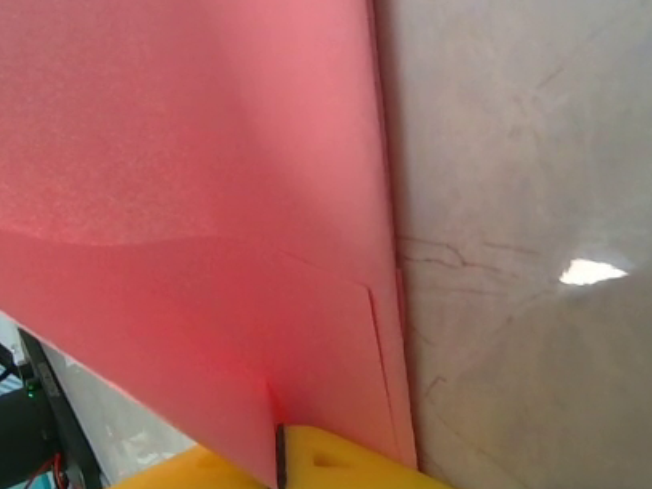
Tell me how far into the scene the paper located at (84, 77) sits, measured from the camera.
Answer: Approximately 6.8 cm
how about the point at (183, 321), is it farther than 4 cm from the camera
Write 1 for yes and 0 for no.
Answer: 1
From this vantage point, how far off is the table located at (596, 157)?
Answer: Approximately 4.9 cm
distance camera the point at (242, 141)
Answer: Approximately 7.0 cm
Camera-to-point at (516, 212) range?
Answer: Approximately 5.6 cm
What's the range from the camera to the point at (487, 124)?
Answer: Approximately 5.6 cm
The paper located at (84, 77) from the table located at (596, 157), distance?
Answer: Approximately 5.2 cm
